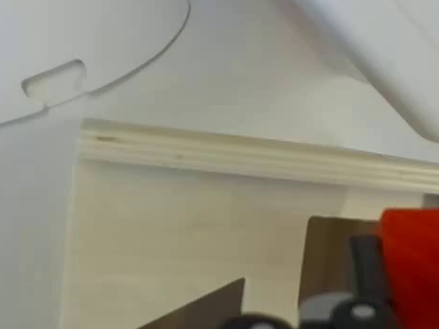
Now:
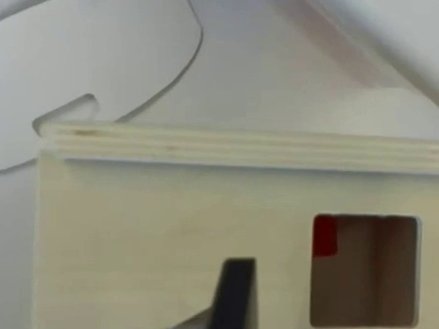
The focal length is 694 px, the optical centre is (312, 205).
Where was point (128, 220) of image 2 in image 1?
[137, 214]
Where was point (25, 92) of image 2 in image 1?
[15, 52]
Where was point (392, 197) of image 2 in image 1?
[366, 205]
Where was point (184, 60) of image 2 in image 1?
[171, 35]
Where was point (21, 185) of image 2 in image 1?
[7, 142]
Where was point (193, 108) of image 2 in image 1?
[176, 81]
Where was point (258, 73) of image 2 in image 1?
[239, 53]
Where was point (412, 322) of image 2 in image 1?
hidden
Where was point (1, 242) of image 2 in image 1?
out of view
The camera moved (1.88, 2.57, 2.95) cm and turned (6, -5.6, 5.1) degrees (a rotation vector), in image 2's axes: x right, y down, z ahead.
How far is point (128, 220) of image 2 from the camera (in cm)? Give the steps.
In image 1: (137, 214)
Lens distortion: small
Without the rotation = (137, 214) rotated by (-6, 5.6, -5.1) degrees = (211, 299)
Parallax in x = 211 - 128 = 83 px
Pixels from centre = 211 - 312 = -101 px
Depth = (focal length × move right - pixels from centre × move ahead) / parallax = (694 × 1.88 - (-101) × 2.95) / 83 = (1304.72 - (-297.95)) / 83 = 1602.67 / 83 = 19.3 cm
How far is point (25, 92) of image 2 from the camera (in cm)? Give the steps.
In image 1: (15, 52)
Lens distortion: small
Without the rotation = (15, 52) rotated by (-6, 5.6, -5.1) degrees = (88, 153)
Parallax in x = 88 - 25 = 63 px
Pixels from centre = 88 - 312 = -224 px
Depth = (focal length × move right - pixels from centre × move ahead) / parallax = (694 × 1.88 - (-224) × 2.95) / 63 = (1304.72 - (-660.8)) / 63 = 1965.52 / 63 = 31.2 cm
